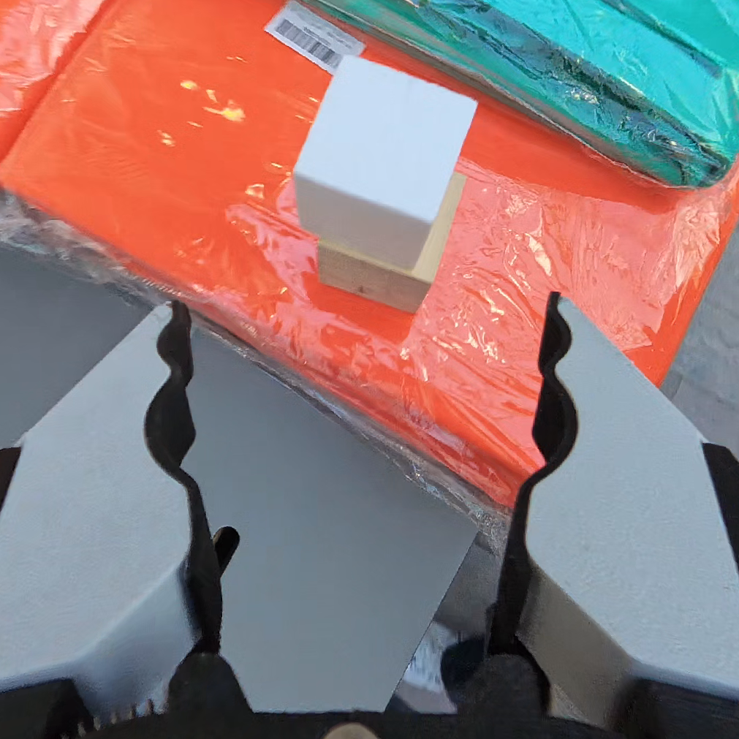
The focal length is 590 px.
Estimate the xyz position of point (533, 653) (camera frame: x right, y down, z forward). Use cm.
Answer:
(2.1, 3.5, 7.5)

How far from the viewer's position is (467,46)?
27.0cm

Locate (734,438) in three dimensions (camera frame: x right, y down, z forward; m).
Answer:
(0.735, 0.133, 1.184)

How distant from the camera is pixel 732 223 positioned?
31.2cm

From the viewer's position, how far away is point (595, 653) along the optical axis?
6.5 cm

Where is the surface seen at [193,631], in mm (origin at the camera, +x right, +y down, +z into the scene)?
(-22, 32, 75)

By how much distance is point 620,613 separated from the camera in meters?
0.066

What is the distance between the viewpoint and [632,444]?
89 millimetres

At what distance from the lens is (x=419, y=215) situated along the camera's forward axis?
19.2 centimetres

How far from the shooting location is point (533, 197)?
29.8cm

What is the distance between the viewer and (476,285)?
291mm

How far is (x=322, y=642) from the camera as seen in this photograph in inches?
18.09

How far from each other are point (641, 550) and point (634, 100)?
257 mm
